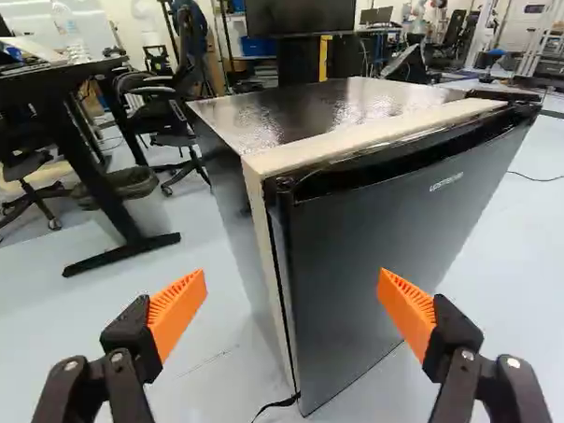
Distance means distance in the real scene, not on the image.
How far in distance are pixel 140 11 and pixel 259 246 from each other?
3495 millimetres

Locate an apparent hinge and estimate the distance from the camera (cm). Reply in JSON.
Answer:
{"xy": [505, 96], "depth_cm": 34.0}

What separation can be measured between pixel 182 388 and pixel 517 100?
109.6cm

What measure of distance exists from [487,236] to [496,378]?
151.6 centimetres

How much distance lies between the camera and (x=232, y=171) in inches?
11.16

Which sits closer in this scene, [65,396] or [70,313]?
[65,396]

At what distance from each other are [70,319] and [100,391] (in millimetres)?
1227

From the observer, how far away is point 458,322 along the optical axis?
108 mm

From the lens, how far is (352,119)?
0.304 metres

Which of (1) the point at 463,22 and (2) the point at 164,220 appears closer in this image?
(2) the point at 164,220

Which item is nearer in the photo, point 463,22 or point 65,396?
point 65,396

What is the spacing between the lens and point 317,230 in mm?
210

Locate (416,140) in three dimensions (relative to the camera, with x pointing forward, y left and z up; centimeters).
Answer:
(24.4, -15.0, 7.9)

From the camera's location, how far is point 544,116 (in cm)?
284.9

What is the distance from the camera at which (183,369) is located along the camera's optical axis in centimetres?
75.5

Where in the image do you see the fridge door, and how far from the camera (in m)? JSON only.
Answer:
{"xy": [388, 233], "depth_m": 0.278}

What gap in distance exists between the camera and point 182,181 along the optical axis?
188.0 centimetres

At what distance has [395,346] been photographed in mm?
733

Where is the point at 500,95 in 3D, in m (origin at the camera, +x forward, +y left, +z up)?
(0.346, -0.356, 0.189)
